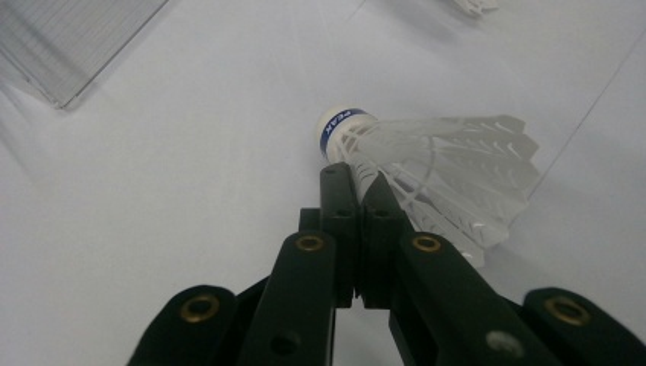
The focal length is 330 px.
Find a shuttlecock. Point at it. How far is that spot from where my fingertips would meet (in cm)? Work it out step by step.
Where the fingertips would meet: at (348, 202), depth: about 11.2 cm
Shuttlecock: at (427, 163), depth: about 11.3 cm
Ahead = object depth - fingertip depth = 11.3 - 11.2 = 0.1 cm
Right of the fingertips: about 2.7 cm
Down from the fingertips: about -1.3 cm
Total distance = sqrt(ahead^2 + right^2 + down^2) = sqrt(0.1^2 + 2.7^2 + (-1.3)^2) = 3.0 cm
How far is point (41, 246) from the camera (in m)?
0.178
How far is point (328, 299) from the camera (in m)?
0.058
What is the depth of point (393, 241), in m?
0.079
